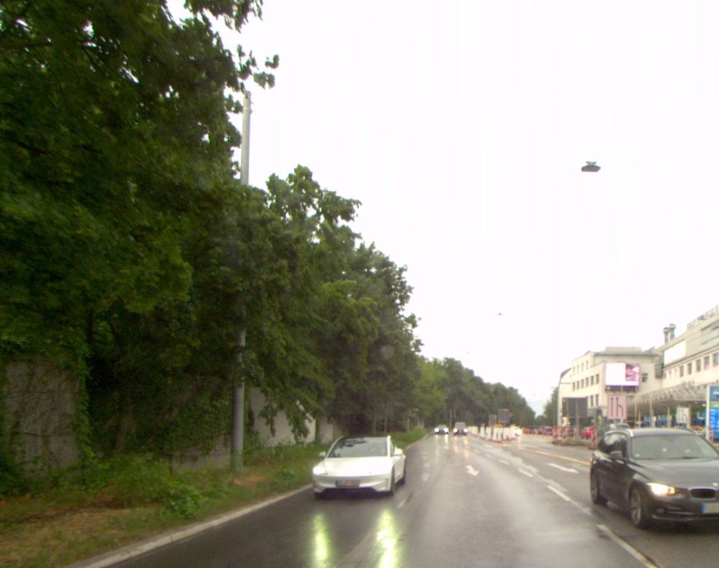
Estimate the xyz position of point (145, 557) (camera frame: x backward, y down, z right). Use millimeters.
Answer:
(-8183, 3692, -2865)

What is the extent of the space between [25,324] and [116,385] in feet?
32.6

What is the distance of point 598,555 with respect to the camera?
21.7ft

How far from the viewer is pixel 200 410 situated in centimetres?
1810

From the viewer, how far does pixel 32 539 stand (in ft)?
29.0

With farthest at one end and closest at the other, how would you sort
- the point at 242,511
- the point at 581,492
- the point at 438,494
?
the point at 438,494 > the point at 581,492 > the point at 242,511

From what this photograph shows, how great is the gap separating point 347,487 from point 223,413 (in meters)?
7.01

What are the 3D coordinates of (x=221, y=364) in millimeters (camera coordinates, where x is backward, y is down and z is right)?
(-18952, 2472, -3945)

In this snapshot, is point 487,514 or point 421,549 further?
point 487,514

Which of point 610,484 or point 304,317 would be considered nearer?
point 610,484

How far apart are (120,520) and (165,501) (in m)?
1.78

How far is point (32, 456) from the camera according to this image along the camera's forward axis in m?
12.4

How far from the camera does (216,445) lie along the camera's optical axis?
1845 centimetres

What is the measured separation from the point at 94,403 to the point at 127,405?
894 millimetres

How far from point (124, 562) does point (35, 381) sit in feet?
19.8

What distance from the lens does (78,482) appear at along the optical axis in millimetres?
12611

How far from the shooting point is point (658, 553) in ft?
21.6

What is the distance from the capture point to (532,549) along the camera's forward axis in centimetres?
719

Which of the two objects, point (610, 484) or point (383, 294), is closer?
point (610, 484)

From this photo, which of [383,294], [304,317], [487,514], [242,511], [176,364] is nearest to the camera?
[487,514]

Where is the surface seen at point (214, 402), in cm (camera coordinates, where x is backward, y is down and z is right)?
(-1865, 358, -415)

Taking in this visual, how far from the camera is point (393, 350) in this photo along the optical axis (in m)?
38.3

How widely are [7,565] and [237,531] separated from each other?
3.71 m
